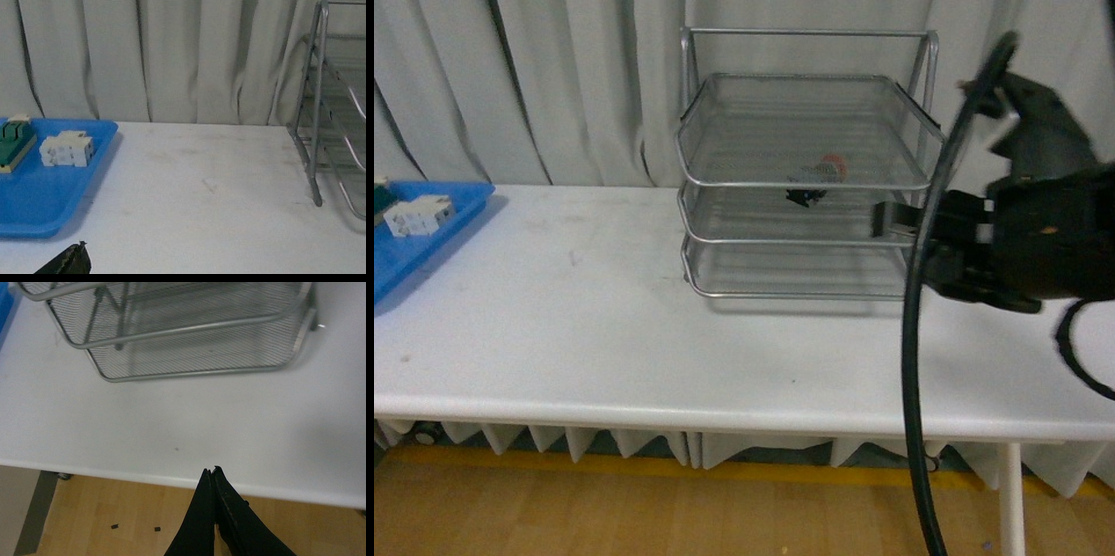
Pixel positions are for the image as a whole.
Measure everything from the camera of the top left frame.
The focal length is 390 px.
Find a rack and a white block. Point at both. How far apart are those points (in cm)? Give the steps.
Rack: pixel (320, 102), depth ≈ 55.2 cm
White block: pixel (67, 149), depth ≈ 62.5 cm
Difference in the image plane ≈ 38.9 cm
Depth difference = 62.5 - 55.2 = 7.3 cm
Straight-line distance = sqrt(difference in the image plane^2 + depth difference^2) = sqrt(38.9^2 + 7.3^2) = 39.6 cm
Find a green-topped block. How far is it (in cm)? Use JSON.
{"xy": [9, 146], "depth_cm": 63.9}
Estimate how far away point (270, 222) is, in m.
0.52
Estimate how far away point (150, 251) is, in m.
0.47
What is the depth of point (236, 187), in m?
0.59
